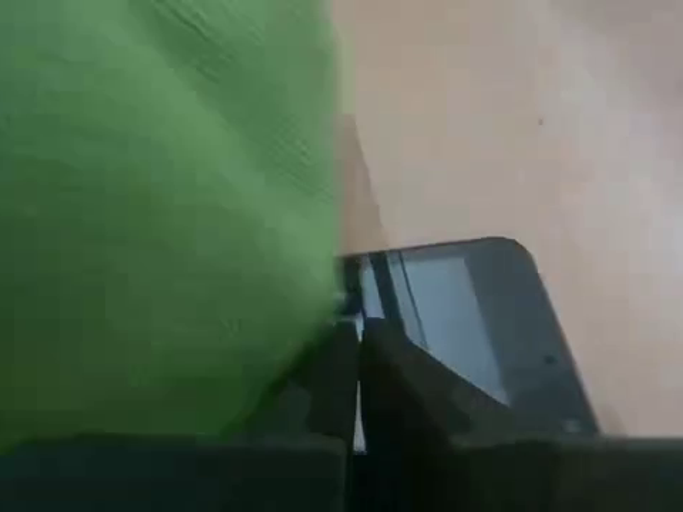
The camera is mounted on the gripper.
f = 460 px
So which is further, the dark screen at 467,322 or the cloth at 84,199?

The dark screen.

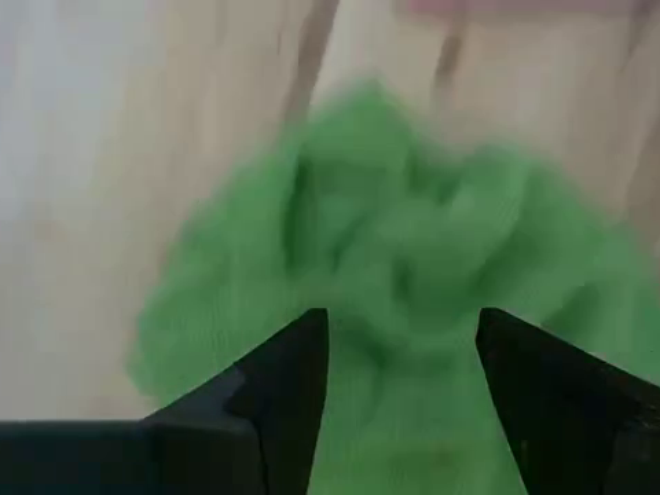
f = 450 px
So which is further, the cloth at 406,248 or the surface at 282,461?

The cloth at 406,248.

